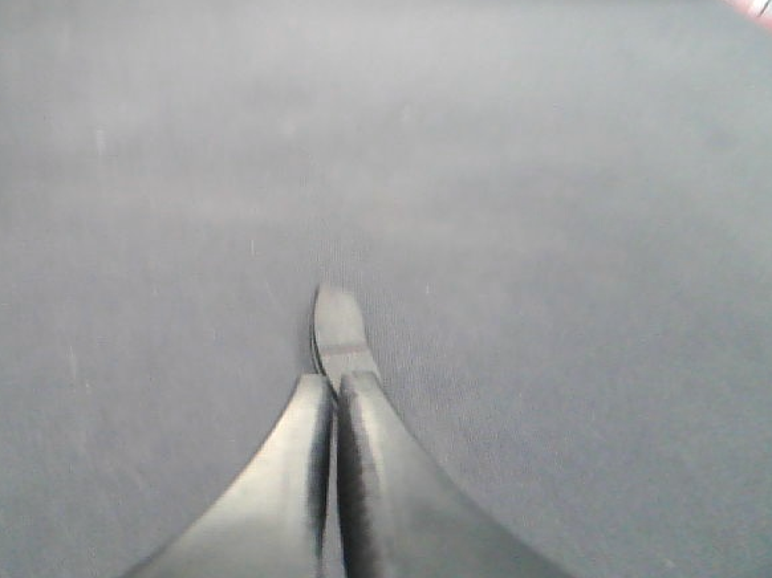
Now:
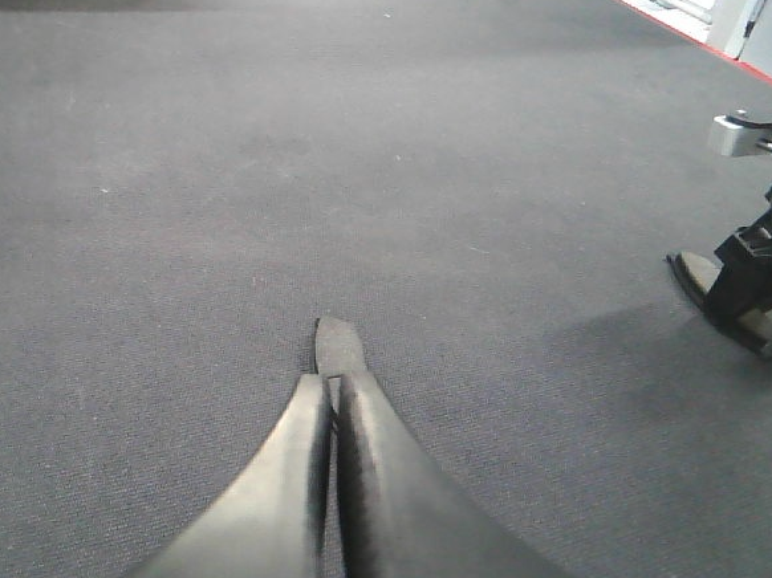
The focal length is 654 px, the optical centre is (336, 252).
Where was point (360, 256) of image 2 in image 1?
[363, 220]
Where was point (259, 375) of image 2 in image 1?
[257, 346]
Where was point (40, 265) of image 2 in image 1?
[32, 222]
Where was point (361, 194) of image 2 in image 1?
[367, 152]
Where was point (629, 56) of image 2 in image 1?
[652, 6]
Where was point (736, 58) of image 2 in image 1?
[760, 15]
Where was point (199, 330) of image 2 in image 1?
[196, 296]
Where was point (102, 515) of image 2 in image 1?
[95, 488]
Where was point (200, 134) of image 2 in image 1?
[200, 82]
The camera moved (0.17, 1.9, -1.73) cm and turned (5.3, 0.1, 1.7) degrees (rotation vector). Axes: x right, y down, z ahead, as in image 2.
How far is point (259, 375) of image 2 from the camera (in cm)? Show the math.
In image 1: (257, 346)
Lens distortion: small
With the camera's turn undone = (257, 346) rotated by (-5.3, -0.1, -1.7) degrees = (258, 411)
Shift in y = 411 - 375 = 36 px
Pixels from centre = 411 - 252 = 159 px
Depth = (focal length * move down - pixels from centre * move ahead) / shift = (654 * 1.9 - 159 * (-1.73)) / 36 = (1242.6 - (-275.07)) / 36 = 1517.67 / 36 = 42.2 cm
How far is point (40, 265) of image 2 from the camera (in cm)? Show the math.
In image 1: (32, 222)
Lens distortion: small
With the camera's turn undone = (32, 222) rotated by (-5.3, -0.1, -1.7) degrees = (31, 292)
Shift in y = 292 - 265 = 27 px
Pixels from centre = 292 - 252 = 40 px
Depth = (focal length * move down - pixels from centre * move ahead) / shift = (654 * 1.9 - 40 * (-1.73)) / 27 = (1242.6 - (-69.2)) / 27 = 1311.8 / 27 = 48.6 cm
